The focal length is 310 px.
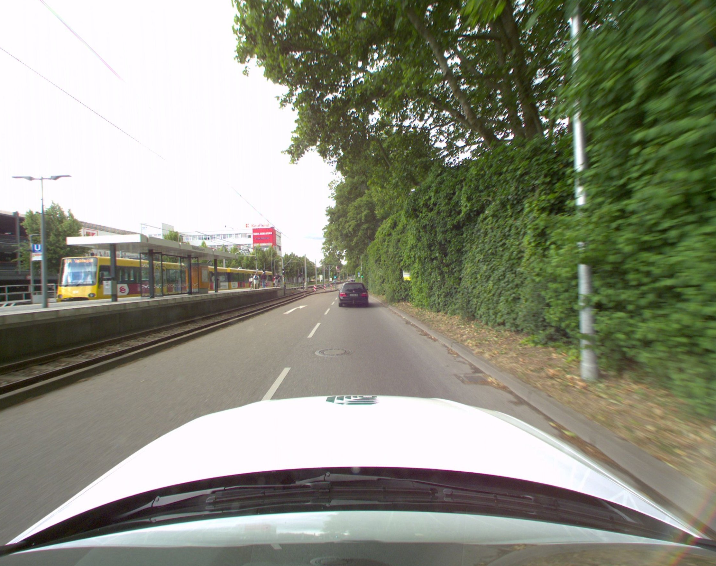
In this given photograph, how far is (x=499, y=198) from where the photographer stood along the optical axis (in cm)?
712

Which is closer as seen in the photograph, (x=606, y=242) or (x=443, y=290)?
(x=606, y=242)

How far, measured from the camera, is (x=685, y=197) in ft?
8.50

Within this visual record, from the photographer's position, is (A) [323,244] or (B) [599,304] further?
(A) [323,244]

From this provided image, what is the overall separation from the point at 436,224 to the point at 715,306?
775cm

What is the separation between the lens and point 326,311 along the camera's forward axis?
52.1 ft

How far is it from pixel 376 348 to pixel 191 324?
31.3ft

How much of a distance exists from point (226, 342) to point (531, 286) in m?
7.00

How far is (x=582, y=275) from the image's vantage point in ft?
13.6

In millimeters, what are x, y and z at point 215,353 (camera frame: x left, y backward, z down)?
(3118, -6728, 1505)

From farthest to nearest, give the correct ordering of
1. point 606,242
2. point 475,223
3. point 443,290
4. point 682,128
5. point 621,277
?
point 443,290, point 475,223, point 621,277, point 606,242, point 682,128

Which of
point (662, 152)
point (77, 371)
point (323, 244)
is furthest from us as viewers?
point (323, 244)

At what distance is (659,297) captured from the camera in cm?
330

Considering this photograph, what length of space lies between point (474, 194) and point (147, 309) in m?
11.9

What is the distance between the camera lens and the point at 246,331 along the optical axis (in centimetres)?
977

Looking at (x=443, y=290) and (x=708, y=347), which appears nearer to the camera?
(x=708, y=347)

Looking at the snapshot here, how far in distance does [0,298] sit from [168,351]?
17.3 metres

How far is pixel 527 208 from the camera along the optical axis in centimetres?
613

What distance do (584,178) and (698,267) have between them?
6.30 ft

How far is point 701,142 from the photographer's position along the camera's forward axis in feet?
7.83

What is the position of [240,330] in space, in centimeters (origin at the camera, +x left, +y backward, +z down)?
(375, -982, 150)

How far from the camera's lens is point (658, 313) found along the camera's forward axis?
127 inches

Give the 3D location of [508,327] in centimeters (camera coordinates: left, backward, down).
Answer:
(-335, -713, 97)
